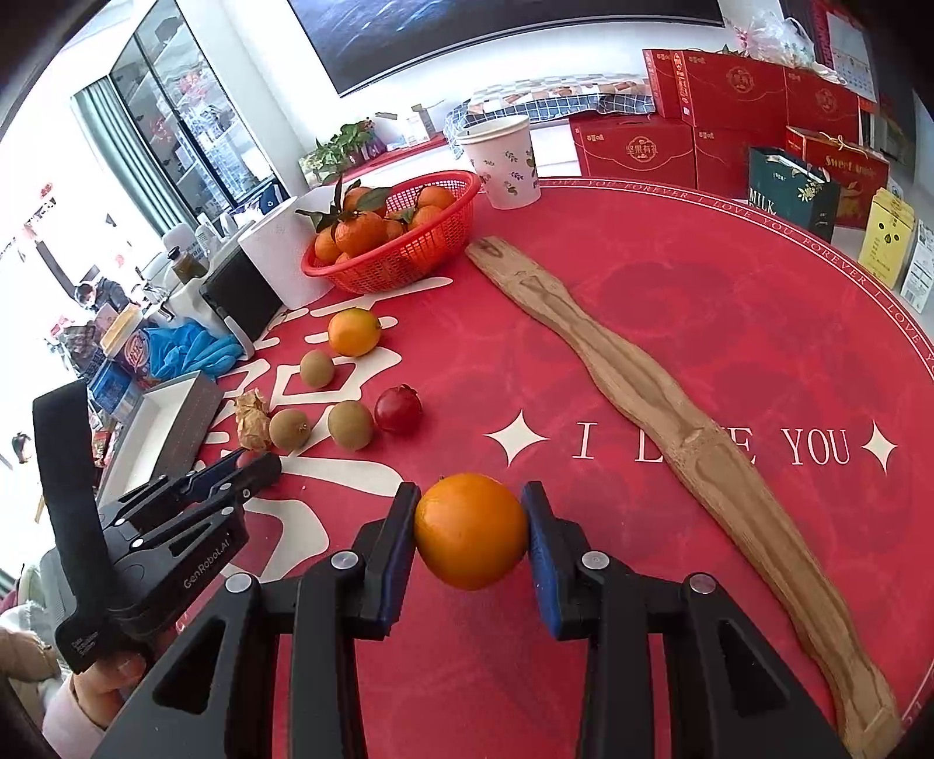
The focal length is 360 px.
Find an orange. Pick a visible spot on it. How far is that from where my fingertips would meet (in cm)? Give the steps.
Where the fingertips would meet: at (473, 498), depth ~ 12.9 cm
Orange: at (470, 530), depth ~ 9.3 cm
Forward = object depth - fingertip depth = 9.3 - 12.9 = -3.6 cm
Right of the fingertips ~ -0.1 cm
Down from the fingertips ~ -0.1 cm
Straight-line distance = sqrt(forward**2 + right**2 + down**2) = sqrt((-3.6)**2 + (-0.1)**2 + (-0.1)**2) = 3.6 cm
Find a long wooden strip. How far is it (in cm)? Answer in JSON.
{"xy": [672, 409], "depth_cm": 13.4}
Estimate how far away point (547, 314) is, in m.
0.192
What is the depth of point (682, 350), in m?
0.158
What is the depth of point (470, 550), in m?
0.092
